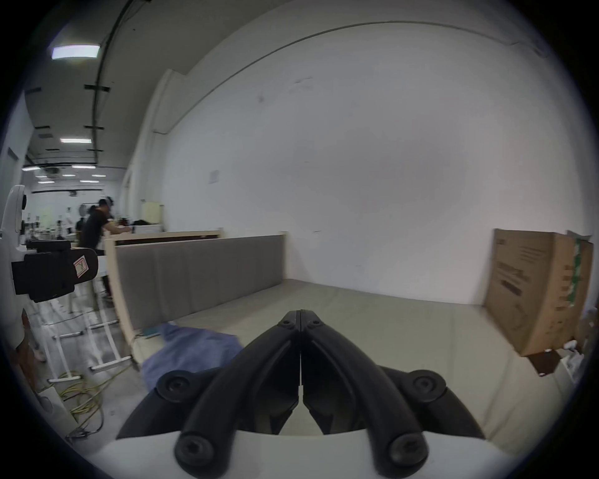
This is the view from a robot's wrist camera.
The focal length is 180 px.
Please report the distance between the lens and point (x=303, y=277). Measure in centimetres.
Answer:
137.6 centimetres
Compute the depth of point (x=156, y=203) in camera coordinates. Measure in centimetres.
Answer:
290.7 centimetres
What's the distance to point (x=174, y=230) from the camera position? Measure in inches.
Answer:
104.2 inches
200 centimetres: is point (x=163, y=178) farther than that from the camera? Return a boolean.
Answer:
true
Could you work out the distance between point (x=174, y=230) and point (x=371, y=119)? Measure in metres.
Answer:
3.262 metres
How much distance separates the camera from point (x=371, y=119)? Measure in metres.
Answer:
1.011 metres
